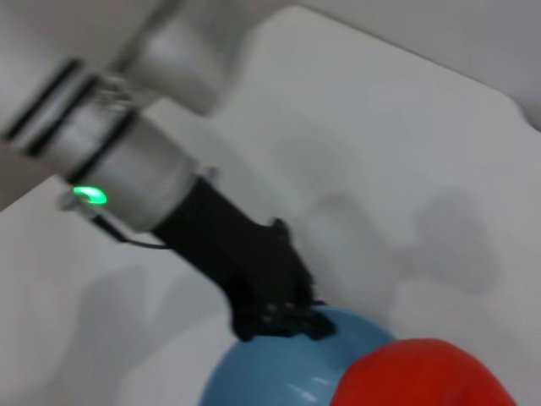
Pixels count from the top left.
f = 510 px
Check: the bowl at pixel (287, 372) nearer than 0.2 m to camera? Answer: No
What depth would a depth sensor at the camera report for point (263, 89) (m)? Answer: Approximately 0.690 m
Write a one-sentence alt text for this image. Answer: A blurry view of a grey and black robot arm reaching over a round blue dish, with a bright red object in the foreground.
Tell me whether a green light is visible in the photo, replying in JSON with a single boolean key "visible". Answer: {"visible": true}
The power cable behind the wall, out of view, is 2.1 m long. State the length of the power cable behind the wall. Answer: 2.1 m
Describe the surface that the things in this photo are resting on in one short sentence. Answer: They are on a plain, smooth white surface.
